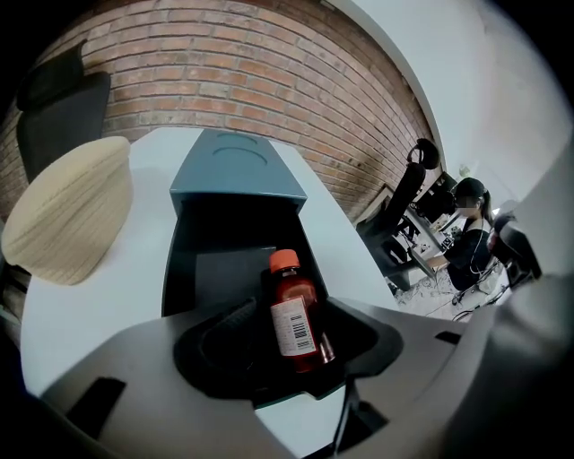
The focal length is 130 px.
> What's the range from the camera to the small red-brown bottle at pixel x=291, y=314, in mm? Roughly is fine.
91 mm
> The small red-brown bottle at pixel x=291, y=314 is how far from pixel x=394, y=276, in mm? Roughly is fine.
1049 mm
> Which one's nearer, the teal box at pixel x=236, y=175 or pixel x=174, y=155?
the teal box at pixel x=236, y=175
